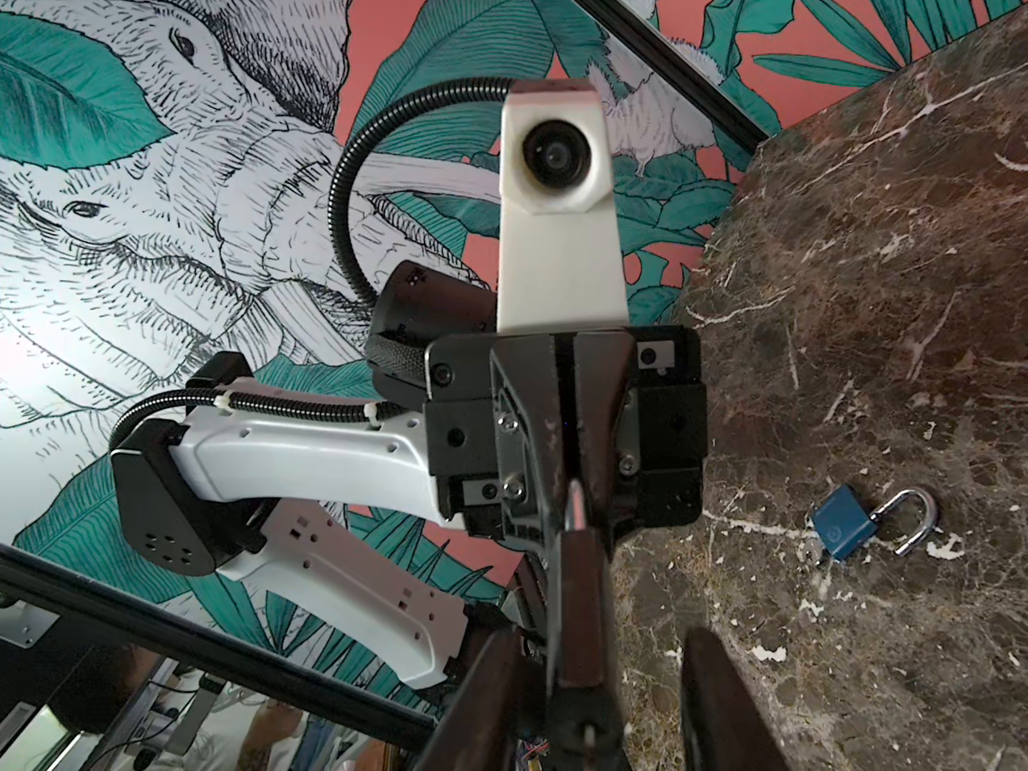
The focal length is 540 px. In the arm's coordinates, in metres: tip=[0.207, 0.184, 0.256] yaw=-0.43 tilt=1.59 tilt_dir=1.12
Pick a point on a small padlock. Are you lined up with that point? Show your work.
Small padlock: pixel (840, 518)
Where the gripper would land if it went straight down: (589, 657)
Error right in the image: about -0.027 m, after correcting for the viewing angle (in raw pixels, the point is right of the landing spot)
Error up in the image: about 0.217 m
Image right, in the arm's axes = (cos(yaw), sin(yaw)) = (cos(-0.43), sin(-0.43)) = (0.909, -0.417)
Image up, in the arm's axes = (-sin(yaw), cos(yaw)) = (0.417, 0.909)
Move = error right * image right + error up * image up = -0.027 * (0.909, -0.417) + 0.217 * (0.417, 0.909) = (0.066, 0.209) m
Goal = tip + move = (0.207, 0.184) + (0.066, 0.209) = (0.273, 0.393) m
Length of the move = sqrt(0.066^2 + 0.209^2) = 0.219 m
Lined up (within 0.02 m)? 0.219 >= 0.02, so no
